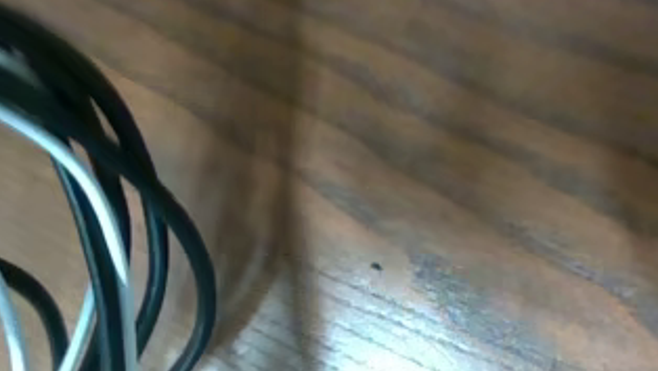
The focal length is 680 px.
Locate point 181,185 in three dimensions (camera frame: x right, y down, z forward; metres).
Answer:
(-0.038, 0.000, 0.173)

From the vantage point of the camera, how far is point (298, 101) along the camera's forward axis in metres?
0.163

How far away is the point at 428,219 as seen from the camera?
6.02 inches

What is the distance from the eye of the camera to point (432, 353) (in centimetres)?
15.2

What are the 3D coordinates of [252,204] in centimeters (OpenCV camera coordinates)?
(-1.9, 0.5, 16.7)

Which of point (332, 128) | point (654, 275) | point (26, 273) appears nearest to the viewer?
point (654, 275)

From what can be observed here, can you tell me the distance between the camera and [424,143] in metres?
0.154

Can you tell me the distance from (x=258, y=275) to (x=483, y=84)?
0.220 feet

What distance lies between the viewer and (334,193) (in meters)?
0.160

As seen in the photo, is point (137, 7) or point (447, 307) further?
point (137, 7)

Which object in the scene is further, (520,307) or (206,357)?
(206,357)

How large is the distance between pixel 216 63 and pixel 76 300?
0.078 meters

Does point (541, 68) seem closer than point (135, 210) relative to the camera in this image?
Yes

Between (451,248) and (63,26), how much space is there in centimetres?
12.2

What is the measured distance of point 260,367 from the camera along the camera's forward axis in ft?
0.542

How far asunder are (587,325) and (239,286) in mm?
77

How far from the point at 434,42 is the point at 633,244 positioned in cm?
5.7

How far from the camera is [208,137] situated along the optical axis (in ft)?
0.561

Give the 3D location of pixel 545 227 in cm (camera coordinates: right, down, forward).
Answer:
(4.3, 0.9, 14.6)

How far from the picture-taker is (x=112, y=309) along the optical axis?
0.124 metres

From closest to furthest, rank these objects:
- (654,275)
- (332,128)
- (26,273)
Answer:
1. (654,275)
2. (332,128)
3. (26,273)

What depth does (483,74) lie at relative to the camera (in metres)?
0.150

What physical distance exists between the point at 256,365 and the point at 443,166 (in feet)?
0.215
